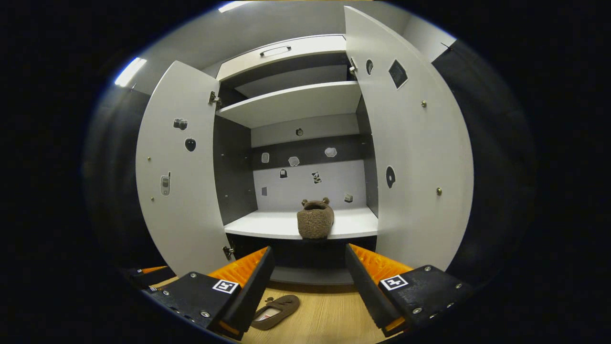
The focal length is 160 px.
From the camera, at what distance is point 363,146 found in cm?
57.3

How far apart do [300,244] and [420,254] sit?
61.3cm

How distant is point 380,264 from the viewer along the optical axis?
0.09 m

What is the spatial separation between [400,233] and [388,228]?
65 millimetres

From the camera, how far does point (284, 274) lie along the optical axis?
1.352 feet

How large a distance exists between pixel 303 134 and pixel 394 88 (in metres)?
0.55

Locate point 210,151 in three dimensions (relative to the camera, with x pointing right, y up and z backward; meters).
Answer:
(-0.309, 0.090, -0.417)

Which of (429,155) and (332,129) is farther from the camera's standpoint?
(332,129)

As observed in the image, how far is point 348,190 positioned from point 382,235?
36.4 cm

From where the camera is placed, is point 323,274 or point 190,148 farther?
point 323,274

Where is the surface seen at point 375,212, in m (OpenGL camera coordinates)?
(0.241, -0.145, -0.476)

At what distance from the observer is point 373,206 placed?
1.667ft

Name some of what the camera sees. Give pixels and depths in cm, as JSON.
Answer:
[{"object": "shoe cabinet", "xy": [419, 158], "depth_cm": 14.4}, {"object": "shelf", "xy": [353, 224], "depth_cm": 41.9}]

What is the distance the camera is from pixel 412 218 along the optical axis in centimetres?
16.7

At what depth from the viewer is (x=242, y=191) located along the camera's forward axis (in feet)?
1.99

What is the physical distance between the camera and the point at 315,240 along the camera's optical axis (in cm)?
32.9

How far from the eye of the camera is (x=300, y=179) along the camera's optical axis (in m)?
0.69

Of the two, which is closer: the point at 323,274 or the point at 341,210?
the point at 323,274
